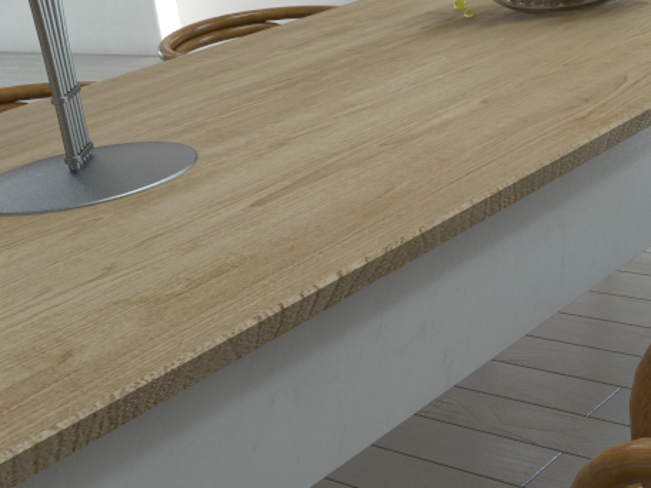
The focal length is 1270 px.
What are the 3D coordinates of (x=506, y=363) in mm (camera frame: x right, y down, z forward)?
(383, 252, 2686)

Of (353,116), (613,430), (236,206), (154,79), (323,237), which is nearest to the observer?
(323,237)

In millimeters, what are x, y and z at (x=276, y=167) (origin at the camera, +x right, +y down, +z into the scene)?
(-54, -85, 1401)

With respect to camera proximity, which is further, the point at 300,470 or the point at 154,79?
the point at 154,79

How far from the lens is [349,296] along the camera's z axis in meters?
1.06

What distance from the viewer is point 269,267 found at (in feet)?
3.60

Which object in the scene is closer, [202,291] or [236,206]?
[202,291]

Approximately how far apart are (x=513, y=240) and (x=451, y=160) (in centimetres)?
11

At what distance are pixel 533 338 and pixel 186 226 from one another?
1.64 metres

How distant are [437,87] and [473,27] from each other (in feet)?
1.34

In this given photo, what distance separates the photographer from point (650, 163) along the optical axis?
1479 millimetres

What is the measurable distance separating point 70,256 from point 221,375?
27 cm

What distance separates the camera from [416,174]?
4.22 ft

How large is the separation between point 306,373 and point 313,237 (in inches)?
5.1

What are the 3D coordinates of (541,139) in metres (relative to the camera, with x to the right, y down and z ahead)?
(0.23, -0.11, 1.33)

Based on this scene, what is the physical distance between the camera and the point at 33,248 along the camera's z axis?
4.15 feet

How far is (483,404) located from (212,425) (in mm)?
1565

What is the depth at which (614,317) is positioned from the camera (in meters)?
2.80

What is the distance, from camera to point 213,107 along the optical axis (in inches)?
69.0

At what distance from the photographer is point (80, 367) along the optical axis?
37.8 inches

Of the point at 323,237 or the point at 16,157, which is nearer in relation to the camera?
the point at 323,237

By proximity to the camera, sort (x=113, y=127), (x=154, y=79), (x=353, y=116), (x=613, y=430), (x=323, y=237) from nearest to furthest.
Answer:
(x=323, y=237), (x=353, y=116), (x=113, y=127), (x=154, y=79), (x=613, y=430)

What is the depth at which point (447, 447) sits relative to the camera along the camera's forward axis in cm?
239
